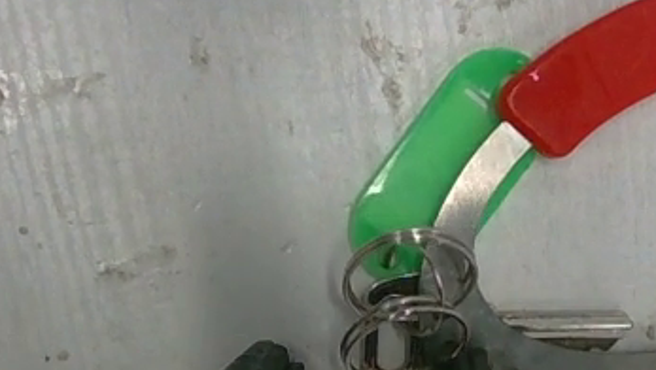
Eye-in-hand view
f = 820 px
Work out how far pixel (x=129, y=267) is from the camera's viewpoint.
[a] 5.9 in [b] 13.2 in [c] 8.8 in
a
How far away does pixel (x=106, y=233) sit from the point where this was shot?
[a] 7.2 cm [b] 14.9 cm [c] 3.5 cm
b
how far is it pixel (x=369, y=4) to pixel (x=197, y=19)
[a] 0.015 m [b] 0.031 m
b
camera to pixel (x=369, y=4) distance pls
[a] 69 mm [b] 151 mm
b
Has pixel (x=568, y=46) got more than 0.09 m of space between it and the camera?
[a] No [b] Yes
b
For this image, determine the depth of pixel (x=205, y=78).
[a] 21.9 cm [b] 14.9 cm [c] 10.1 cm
b
